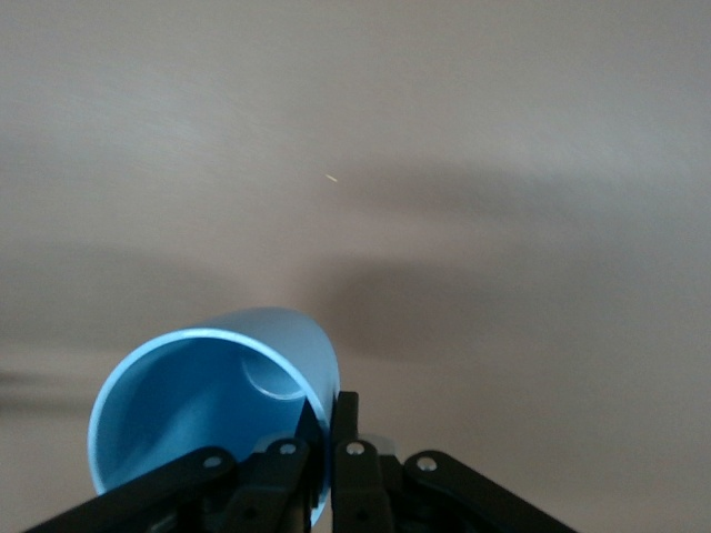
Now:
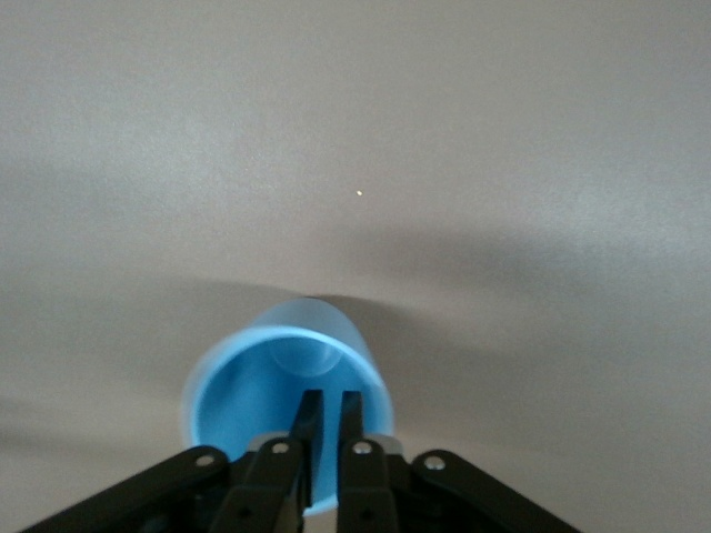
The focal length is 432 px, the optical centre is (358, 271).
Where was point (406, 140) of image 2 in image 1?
[367, 133]
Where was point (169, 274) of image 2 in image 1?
[177, 262]
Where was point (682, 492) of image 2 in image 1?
[607, 399]
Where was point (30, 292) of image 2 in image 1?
[61, 286]
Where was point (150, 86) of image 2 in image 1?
[142, 101]
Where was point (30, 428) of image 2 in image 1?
[76, 396]
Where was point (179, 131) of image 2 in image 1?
[172, 139]
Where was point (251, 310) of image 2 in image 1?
[250, 285]
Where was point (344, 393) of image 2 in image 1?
on the gripper
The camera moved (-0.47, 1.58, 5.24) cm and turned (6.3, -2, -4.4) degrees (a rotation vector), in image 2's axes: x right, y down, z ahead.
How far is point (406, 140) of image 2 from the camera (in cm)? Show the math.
In image 1: (367, 133)
Lens distortion: small
With the camera's turn undone = (367, 133) rotated by (-6.3, 2, 4.4) degrees = (390, 185)
Parallax in y = 185 - 140 = 45 px
Pixels from centre = 185 - 271 = -86 px
Depth = (focal length × move down - pixels from centre × move ahead) / parallax = (432 × 1.58 - (-86) × 5.24) / 45 = (682.56 - (-450.64)) / 45 = 1133.2 / 45 = 25.2 cm
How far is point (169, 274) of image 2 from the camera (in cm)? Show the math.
In image 1: (177, 262)
Lens distortion: small
With the camera's turn undone = (177, 262) rotated by (-6.3, 2, 4.4) degrees = (194, 296)
Parallax in x = 194 - 169 = 25 px
Pixels from centre = 194 - 358 = -164 px
Depth = (focal length × move right - pixels from centre × move ahead) / parallax = (432 × (-0.47) - (-164) × 5.24) / 25 = (-203.04 - (-859.36)) / 25 = 656.32 / 25 = 26.3 cm
